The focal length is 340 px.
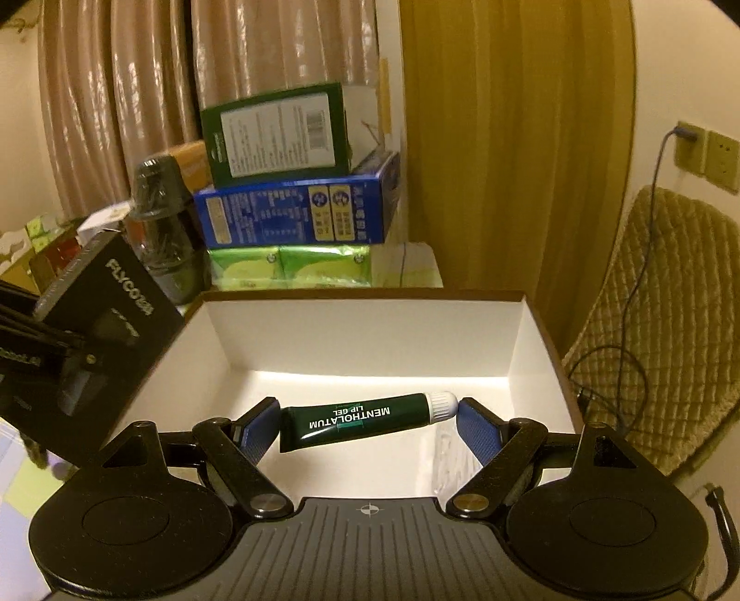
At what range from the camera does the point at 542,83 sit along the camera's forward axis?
458 mm

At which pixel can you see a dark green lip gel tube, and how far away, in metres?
(356, 423), 0.127 metres

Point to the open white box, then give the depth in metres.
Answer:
[370, 333], 0.345 metres

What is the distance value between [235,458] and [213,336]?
0.33m

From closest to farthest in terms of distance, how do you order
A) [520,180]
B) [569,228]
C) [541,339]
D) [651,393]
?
[541,339]
[651,393]
[520,180]
[569,228]

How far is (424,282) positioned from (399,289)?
0.752 feet

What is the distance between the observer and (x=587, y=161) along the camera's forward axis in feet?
1.78

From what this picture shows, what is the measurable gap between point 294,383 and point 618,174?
0.75 metres

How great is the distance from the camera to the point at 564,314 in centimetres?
76.6

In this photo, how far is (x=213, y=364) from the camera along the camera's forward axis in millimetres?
365

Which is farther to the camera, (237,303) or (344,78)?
(344,78)

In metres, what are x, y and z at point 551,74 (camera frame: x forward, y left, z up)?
(0.445, -0.335, 0.450)

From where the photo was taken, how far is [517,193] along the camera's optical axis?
594 millimetres

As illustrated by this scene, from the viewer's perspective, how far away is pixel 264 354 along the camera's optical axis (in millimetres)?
382

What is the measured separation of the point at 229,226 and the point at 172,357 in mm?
240

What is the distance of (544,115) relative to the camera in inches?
19.57

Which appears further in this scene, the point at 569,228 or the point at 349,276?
the point at 569,228

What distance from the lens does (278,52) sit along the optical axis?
104.1 cm

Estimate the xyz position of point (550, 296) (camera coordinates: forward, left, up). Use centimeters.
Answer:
(73.6, -42.8, 5.9)
